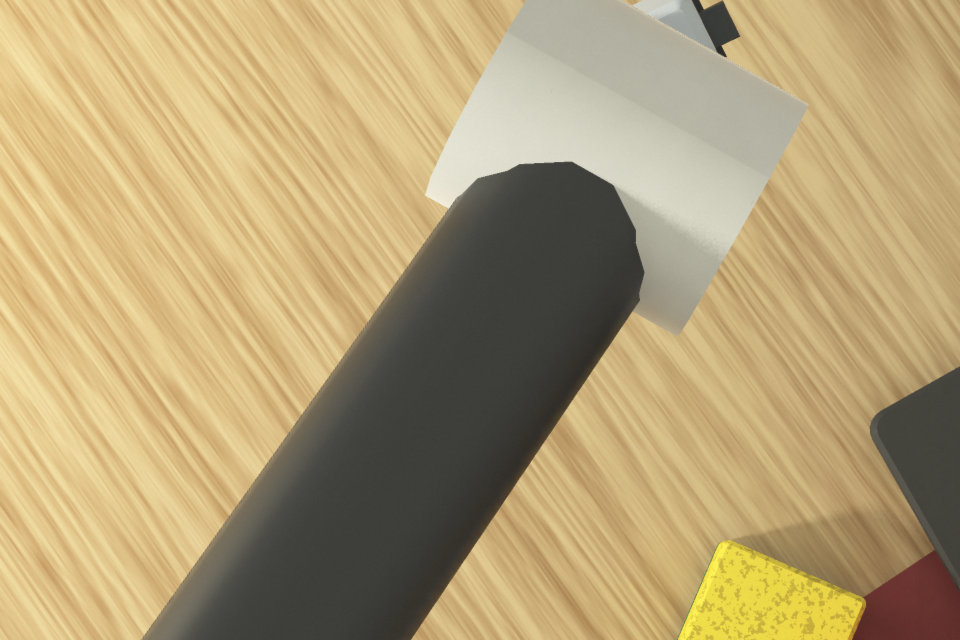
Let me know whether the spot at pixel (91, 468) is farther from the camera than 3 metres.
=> no
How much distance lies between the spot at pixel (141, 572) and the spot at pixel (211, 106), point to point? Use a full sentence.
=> The straight-line distance between the spot at pixel (141, 572) and the spot at pixel (211, 106) is 0.21 metres.
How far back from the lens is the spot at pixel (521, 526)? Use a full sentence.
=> The estimated depth of the spot at pixel (521, 526) from the camera is 1.42 metres.
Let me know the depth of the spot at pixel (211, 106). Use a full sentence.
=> Measured from the camera, the spot at pixel (211, 106) is 1.44 metres away.
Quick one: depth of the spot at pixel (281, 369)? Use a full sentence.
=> The z-distance from the camera to the spot at pixel (281, 369) is 1.43 metres.
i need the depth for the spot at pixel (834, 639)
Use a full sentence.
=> The estimated depth of the spot at pixel (834, 639) from the camera is 1.38 metres.
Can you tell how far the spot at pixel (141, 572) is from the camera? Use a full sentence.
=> The z-distance from the camera to the spot at pixel (141, 572) is 1.42 metres.
